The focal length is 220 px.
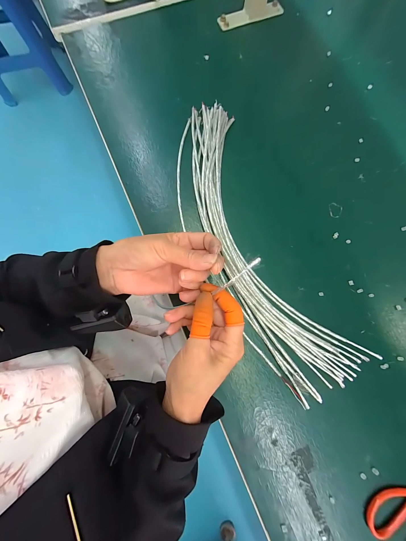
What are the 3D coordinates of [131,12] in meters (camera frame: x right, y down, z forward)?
(-0.135, -0.492, 0.411)

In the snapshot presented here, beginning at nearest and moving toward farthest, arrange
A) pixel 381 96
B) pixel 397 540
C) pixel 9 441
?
pixel 9 441
pixel 397 540
pixel 381 96

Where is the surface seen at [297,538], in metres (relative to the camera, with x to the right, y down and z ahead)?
(0.114, 0.322, 0.260)

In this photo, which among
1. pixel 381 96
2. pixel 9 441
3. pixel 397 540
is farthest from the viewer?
pixel 381 96

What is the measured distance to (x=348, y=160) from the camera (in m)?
0.360

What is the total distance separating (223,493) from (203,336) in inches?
43.73

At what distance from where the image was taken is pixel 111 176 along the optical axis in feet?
6.170

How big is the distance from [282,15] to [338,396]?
0.662m

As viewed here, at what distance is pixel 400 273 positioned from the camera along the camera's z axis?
0.326 m

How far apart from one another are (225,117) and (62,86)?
168.2 centimetres

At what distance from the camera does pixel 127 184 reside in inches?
13.45

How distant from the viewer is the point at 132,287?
0.757ft

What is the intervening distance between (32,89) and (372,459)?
2.136 meters

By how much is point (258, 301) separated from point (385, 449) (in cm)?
25.1

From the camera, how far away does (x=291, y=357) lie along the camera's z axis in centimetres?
29.6

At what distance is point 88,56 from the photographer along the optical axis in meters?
0.386

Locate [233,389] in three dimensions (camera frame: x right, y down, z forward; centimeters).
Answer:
(4.1, 15.9, 28.9)

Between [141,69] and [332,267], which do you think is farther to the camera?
[141,69]

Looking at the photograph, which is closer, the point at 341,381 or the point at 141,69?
the point at 341,381

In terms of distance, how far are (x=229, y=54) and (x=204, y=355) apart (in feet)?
1.680

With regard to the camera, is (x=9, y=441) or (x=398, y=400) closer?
(x=9, y=441)

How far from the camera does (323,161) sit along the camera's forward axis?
0.358m

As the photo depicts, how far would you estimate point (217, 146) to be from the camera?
1.120 feet
